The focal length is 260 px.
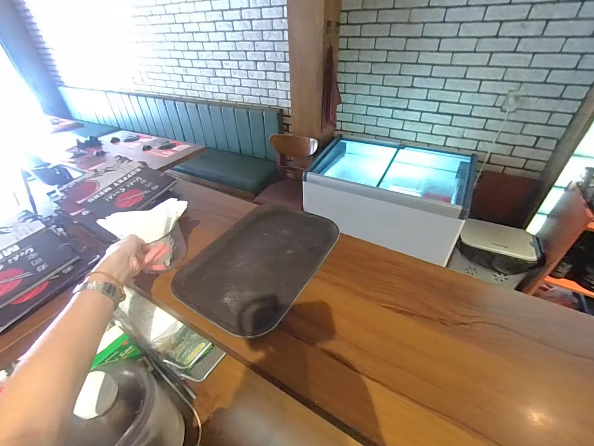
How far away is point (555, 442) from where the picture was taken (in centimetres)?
32.3

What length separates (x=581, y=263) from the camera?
149.9 centimetres

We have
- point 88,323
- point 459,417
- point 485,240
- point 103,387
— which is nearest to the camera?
point 88,323

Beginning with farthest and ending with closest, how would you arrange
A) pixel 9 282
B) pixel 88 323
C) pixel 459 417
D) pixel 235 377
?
pixel 235 377 > pixel 9 282 > pixel 459 417 > pixel 88 323

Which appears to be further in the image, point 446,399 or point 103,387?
point 103,387

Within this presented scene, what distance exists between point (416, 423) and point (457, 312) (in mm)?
200

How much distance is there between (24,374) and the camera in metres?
0.247

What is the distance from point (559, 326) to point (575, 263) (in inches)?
62.59

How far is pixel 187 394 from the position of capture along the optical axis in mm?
661

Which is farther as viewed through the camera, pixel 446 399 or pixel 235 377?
pixel 235 377

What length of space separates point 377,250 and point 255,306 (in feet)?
0.959

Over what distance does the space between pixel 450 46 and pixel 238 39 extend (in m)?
1.673

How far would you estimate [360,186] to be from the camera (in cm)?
178.0

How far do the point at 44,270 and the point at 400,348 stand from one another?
679 mm

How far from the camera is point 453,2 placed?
1450 millimetres

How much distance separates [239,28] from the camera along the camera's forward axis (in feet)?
7.237

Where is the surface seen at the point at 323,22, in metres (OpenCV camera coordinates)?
(0.164, -1.237, 1.627)

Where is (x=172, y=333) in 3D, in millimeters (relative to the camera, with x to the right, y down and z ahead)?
(-260, 230, 550)

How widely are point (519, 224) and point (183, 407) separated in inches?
81.57

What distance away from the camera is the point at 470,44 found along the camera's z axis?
1521 millimetres

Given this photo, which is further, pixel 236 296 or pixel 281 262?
pixel 281 262

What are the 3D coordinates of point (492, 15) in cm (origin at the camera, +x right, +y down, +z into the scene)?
(104.2, -110.5, 140.2)

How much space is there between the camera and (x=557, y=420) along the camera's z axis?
1.112 ft
